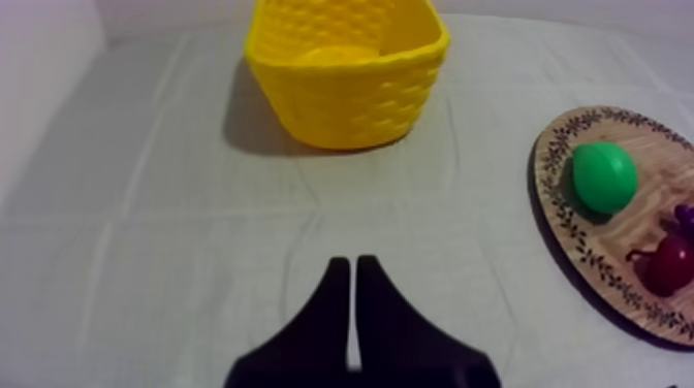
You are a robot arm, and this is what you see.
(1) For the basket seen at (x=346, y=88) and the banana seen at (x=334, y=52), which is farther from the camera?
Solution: the banana
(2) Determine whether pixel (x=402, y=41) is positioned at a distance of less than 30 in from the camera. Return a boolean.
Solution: True
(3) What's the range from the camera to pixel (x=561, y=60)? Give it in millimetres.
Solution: The depth is 538 mm.
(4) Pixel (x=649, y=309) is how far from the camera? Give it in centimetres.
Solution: 26.0 cm from the camera.
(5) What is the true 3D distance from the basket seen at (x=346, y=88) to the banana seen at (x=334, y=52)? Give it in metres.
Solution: I'd say 0.219 m.
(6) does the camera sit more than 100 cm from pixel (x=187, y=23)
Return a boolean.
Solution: False
